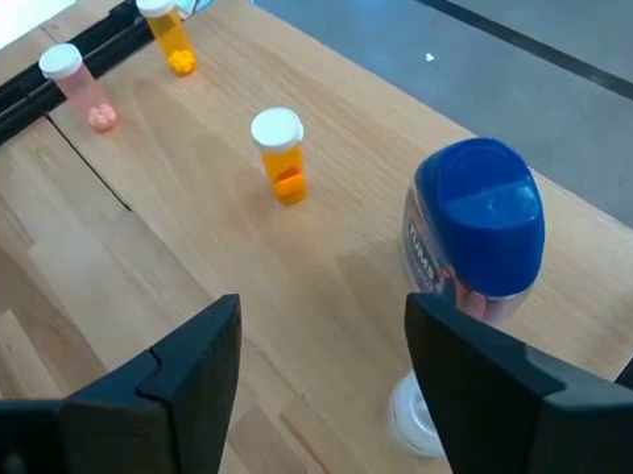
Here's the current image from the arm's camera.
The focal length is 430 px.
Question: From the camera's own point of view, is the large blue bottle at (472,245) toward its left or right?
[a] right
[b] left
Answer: a

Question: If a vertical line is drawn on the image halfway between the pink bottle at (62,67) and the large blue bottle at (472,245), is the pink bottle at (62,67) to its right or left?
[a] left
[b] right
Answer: a

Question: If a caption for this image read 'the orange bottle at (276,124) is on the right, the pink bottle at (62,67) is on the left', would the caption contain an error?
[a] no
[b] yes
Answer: a

